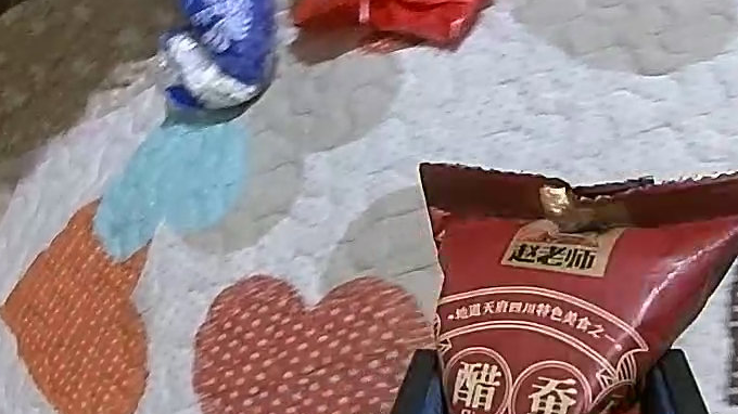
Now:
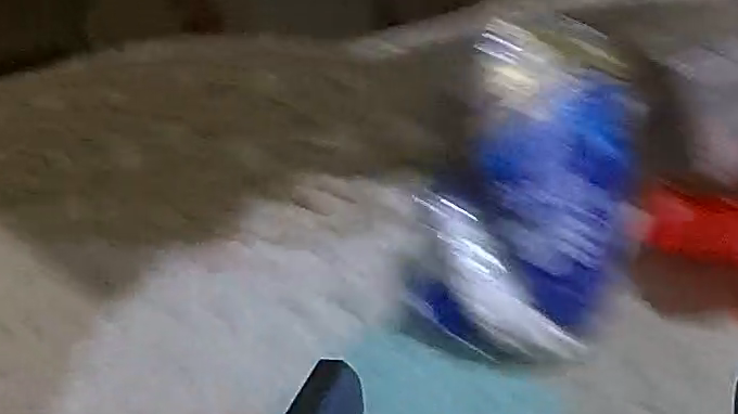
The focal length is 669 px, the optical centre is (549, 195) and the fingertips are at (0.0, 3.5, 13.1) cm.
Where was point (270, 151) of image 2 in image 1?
[94, 59]
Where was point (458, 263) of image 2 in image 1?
[183, 68]
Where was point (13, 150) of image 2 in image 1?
out of view
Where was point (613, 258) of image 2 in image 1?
[275, 41]
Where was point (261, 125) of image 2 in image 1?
[84, 44]
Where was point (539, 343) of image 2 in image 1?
[227, 93]
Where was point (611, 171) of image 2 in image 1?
out of view
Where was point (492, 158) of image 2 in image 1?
[188, 3]
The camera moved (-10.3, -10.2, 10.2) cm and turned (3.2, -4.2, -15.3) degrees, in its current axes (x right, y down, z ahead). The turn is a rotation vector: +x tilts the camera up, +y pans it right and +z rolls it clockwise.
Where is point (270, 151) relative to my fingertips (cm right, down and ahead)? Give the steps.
Match in image 1: (94, 59)
Lens distortion: too large to triangulate
Depth by eye ≈ 22.0 cm
Right of the camera ≈ -9.8 cm
Down from the camera ≈ -1.6 cm
From the fingertips = (right, down, depth) − fingertips = (-9.8, -1.6, 22.0) − (0.0, 3.5, 13.1) = (-9.8, -5.1, 8.9) cm
Between the fingers? no
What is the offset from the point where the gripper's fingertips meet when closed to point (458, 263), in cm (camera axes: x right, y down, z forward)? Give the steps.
Match in image 1: (183, 68)
Lens distortion: too large to triangulate
Depth by eye ≈ 18.2 cm
Right of the camera = (x − centre x) × depth / focal length = (458 − 549) × 18.2 / 669 = -2.5 cm
Down from the camera = (y − centre y) × depth / focal length = (263 − 195) × 18.2 / 669 = 1.8 cm
From the fingertips = (right, down, depth) − fingertips = (-2.5, 1.8, 18.2) − (0.0, 3.5, 13.1) = (-2.5, -1.7, 5.1) cm
Between the fingers? no
